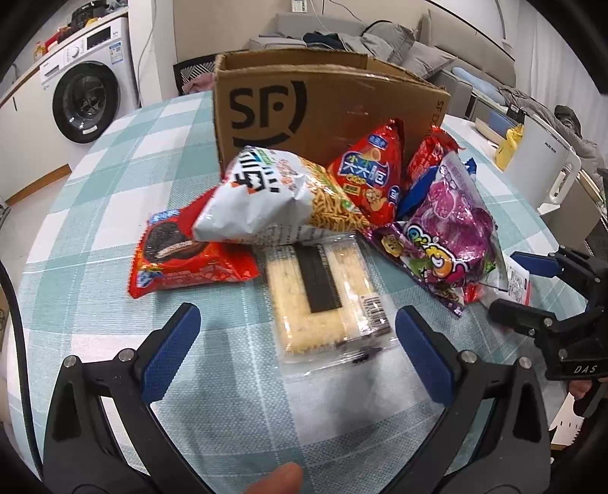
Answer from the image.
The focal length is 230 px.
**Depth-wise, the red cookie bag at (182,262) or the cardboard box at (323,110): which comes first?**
the red cookie bag

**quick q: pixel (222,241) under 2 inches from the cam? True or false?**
false

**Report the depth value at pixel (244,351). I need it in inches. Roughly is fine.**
5 inches

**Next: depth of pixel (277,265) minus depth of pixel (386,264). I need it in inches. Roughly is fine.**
-1 inch

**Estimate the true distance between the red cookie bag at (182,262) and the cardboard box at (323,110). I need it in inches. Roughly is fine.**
6 inches

